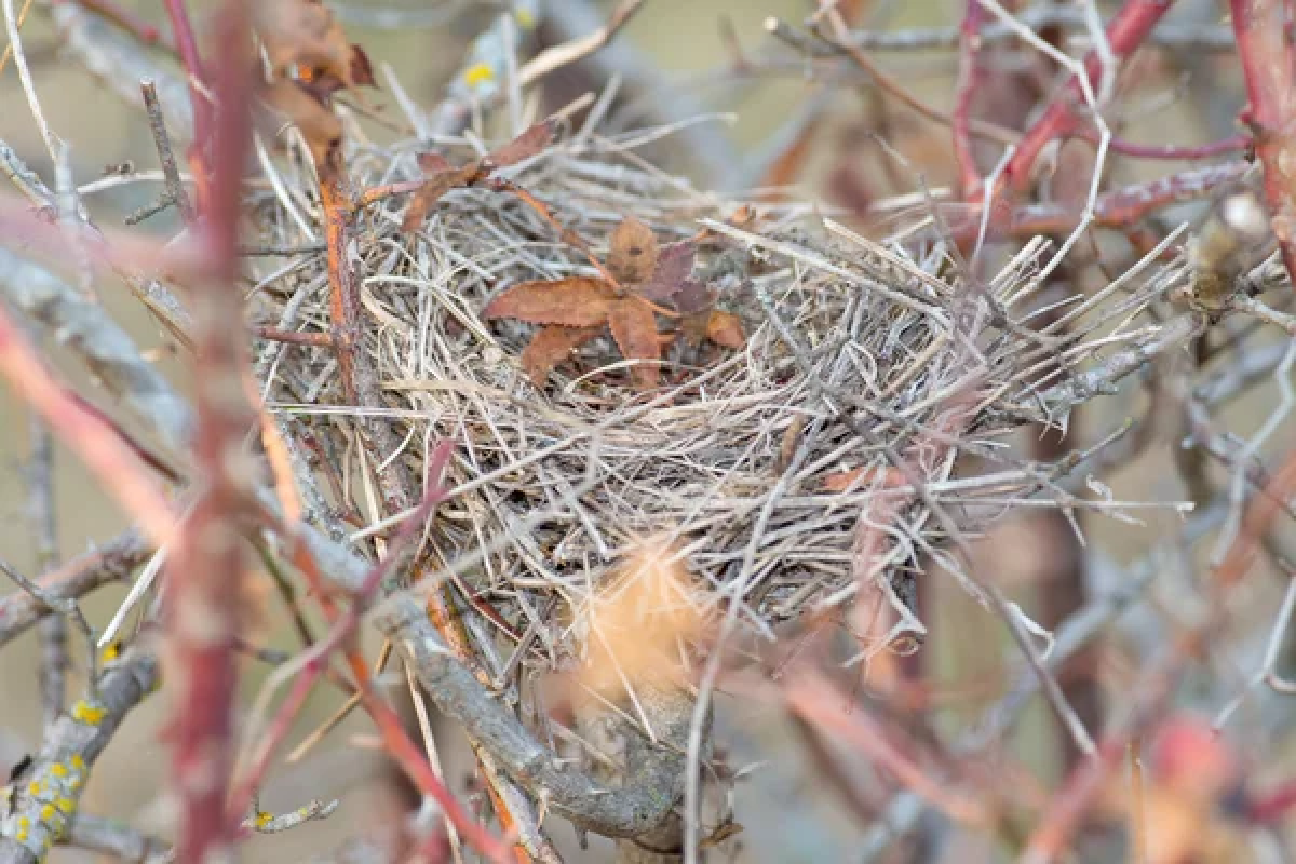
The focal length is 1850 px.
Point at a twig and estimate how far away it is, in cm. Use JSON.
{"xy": [532, 752], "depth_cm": 25.5}
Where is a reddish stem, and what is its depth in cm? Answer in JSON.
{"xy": [1119, 204], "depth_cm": 33.3}
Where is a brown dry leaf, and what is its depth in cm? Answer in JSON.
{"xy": [642, 621], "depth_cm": 26.8}
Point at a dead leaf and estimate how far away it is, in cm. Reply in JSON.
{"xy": [614, 307], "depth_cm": 31.5}
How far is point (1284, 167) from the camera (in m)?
0.27
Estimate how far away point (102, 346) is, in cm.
20.4
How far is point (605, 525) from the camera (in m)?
0.28
